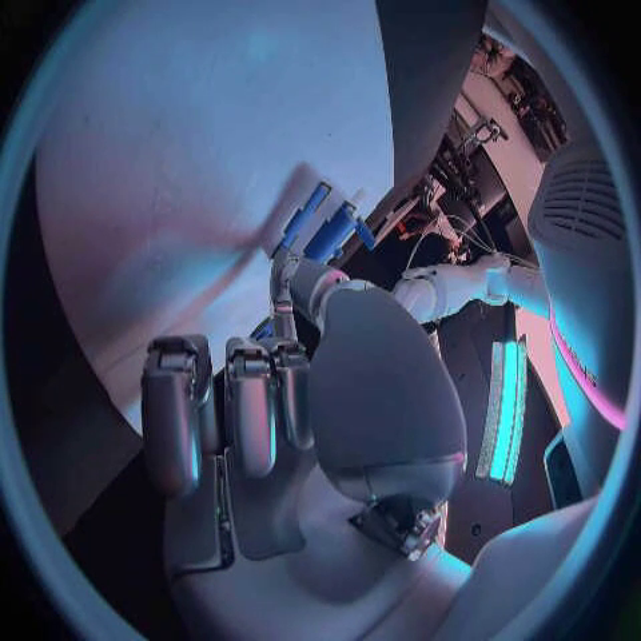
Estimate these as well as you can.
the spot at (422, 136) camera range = 0.177 m
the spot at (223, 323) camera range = 0.166 m
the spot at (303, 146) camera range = 0.073 m
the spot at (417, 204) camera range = 1.386 m
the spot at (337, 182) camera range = 0.127 m
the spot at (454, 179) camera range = 0.432 m
